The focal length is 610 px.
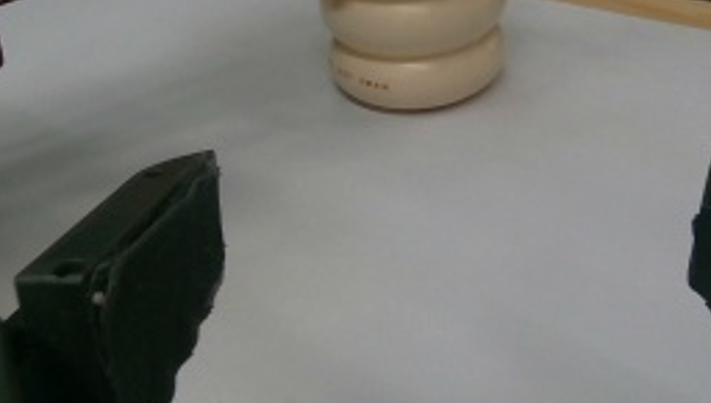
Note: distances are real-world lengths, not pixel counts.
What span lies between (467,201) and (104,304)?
0.705 feet

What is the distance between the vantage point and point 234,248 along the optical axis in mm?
263

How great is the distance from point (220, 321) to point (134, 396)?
16.4cm

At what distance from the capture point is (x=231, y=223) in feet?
0.906

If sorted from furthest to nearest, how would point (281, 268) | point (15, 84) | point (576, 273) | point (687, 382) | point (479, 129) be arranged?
1. point (15, 84)
2. point (479, 129)
3. point (281, 268)
4. point (576, 273)
5. point (687, 382)

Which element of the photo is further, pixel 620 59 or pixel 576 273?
pixel 620 59

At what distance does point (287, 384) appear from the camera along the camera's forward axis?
0.208 m

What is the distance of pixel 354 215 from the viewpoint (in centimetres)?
26.9

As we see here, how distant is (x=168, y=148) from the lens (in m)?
0.331

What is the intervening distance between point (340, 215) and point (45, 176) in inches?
6.49

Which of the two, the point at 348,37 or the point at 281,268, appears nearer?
the point at 281,268

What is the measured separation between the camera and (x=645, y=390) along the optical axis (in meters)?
0.187

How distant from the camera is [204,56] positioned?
417 mm

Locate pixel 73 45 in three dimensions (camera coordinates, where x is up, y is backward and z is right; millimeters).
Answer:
(117, -459, -211)

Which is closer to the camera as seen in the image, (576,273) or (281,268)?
(576,273)

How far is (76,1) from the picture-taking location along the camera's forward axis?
0.539 metres

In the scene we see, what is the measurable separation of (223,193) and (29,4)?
38.5cm

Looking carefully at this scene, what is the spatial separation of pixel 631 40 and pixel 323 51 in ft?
0.652

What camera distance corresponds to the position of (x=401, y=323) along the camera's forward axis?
221 millimetres

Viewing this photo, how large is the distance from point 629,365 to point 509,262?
5.8 cm

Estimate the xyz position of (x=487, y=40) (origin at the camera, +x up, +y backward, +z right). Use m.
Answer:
(0.086, -0.313, 0.070)

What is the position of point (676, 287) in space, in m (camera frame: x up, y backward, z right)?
(-0.031, -0.214, 0.116)

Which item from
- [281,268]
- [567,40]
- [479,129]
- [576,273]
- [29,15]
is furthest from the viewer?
[29,15]
